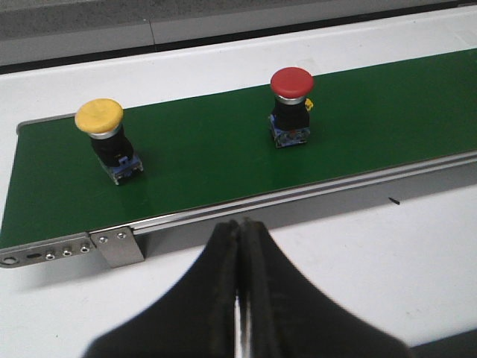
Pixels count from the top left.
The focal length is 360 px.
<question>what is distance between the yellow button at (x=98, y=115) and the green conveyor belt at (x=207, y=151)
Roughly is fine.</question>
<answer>The distance is about 0.11 m.</answer>
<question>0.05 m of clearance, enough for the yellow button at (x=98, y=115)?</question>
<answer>yes</answer>
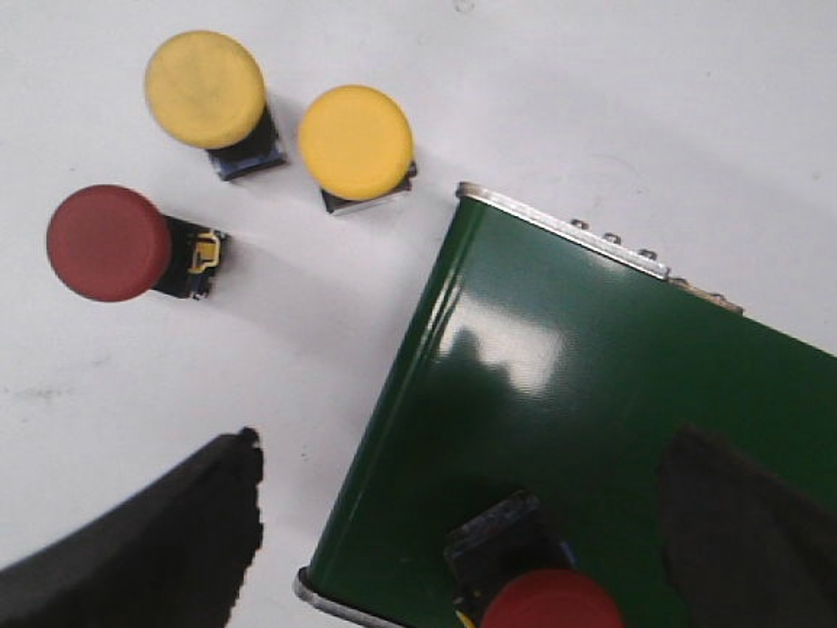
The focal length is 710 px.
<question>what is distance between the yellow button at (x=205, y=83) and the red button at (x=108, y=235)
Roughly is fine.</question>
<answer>The distance is about 0.06 m.</answer>
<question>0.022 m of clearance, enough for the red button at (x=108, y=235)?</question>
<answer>no</answer>
